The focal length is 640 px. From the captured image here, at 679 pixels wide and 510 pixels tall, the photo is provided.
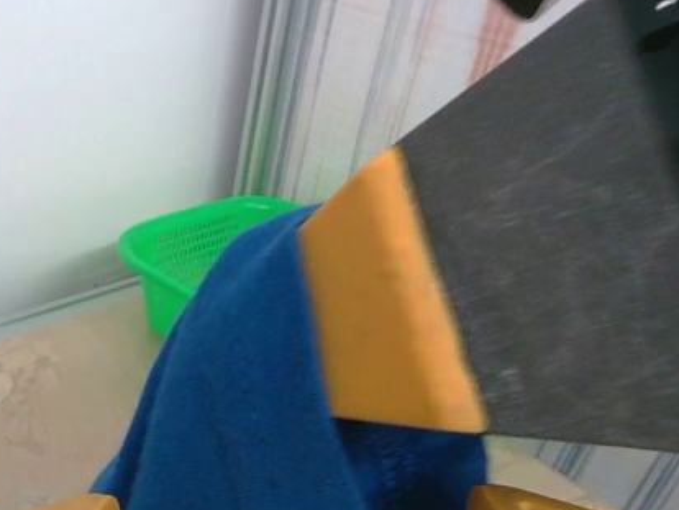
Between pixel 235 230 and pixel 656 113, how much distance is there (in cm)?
70.6

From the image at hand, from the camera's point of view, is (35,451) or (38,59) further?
(38,59)

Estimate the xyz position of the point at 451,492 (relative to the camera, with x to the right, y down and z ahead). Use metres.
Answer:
(0.016, 0.035, 0.094)

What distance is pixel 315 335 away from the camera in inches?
3.35

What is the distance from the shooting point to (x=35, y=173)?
654 millimetres

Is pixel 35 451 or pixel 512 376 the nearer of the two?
pixel 512 376

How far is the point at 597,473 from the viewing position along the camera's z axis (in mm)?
653

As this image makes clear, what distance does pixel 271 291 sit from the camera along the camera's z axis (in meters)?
0.088

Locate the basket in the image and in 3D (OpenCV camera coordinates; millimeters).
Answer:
(195, 248), at (-163, -7, 717)

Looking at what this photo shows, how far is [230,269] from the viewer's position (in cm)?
9.8

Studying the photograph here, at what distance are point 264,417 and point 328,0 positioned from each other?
70.6 cm

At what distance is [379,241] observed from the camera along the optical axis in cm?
7.9

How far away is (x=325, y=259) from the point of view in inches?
3.30

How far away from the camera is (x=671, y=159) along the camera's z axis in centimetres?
8.0

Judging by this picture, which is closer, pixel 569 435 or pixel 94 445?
pixel 569 435

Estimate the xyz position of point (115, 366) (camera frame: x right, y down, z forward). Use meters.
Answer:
(-0.214, 0.106, 0.590)

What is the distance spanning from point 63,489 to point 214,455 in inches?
16.96

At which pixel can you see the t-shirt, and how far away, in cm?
(241, 486), 8.8 cm
